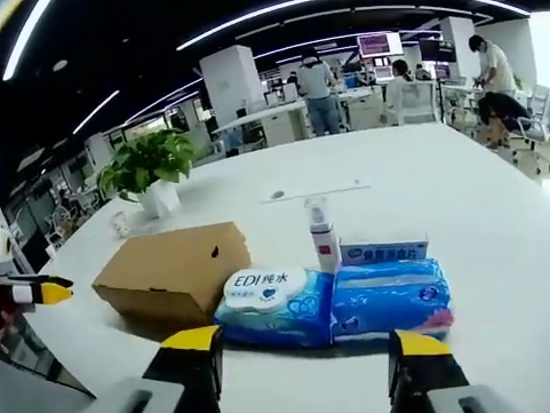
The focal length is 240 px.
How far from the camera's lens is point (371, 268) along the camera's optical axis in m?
0.25

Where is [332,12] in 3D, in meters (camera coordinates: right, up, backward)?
(1.054, 4.243, -3.853)

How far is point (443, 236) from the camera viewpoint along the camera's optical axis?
0.32m

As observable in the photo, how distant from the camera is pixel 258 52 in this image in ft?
18.32

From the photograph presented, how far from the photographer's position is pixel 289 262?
0.39 meters

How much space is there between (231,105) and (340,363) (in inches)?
226.76

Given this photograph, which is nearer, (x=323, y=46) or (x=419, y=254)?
(x=419, y=254)

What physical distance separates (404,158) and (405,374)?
27.26 inches

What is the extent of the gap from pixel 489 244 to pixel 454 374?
0.34 meters

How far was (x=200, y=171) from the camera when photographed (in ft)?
4.11

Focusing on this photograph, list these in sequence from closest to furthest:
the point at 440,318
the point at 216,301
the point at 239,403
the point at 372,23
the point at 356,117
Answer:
the point at 440,318, the point at 239,403, the point at 216,301, the point at 356,117, the point at 372,23

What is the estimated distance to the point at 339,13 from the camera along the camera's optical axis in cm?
409.7

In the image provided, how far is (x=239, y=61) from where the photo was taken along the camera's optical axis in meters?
4.81

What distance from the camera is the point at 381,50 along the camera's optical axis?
2.56 metres

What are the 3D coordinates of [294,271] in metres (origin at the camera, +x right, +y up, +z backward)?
(0.022, -0.076, -0.273)

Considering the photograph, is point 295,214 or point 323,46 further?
point 323,46

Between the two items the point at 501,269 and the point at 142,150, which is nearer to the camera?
the point at 501,269

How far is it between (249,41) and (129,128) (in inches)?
162.07

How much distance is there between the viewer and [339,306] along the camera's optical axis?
8.69 inches

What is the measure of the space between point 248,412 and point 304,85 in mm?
2974

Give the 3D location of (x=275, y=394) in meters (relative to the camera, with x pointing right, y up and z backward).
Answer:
(-0.007, -0.200, -0.202)

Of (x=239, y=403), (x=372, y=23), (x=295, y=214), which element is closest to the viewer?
(x=239, y=403)

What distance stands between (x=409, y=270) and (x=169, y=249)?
348mm
